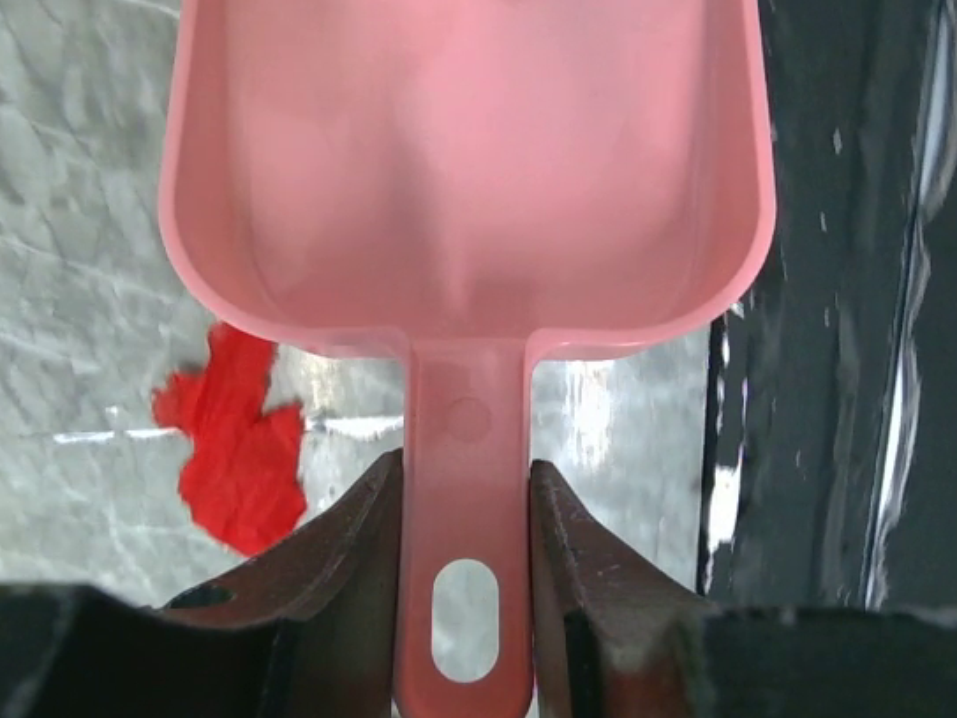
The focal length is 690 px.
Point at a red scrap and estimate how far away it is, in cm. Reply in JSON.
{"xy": [240, 486], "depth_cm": 22.3}
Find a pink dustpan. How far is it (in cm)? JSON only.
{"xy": [482, 172], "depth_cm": 18.7}
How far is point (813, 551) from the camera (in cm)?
25.1
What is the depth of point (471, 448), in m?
0.14
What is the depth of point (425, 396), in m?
0.14
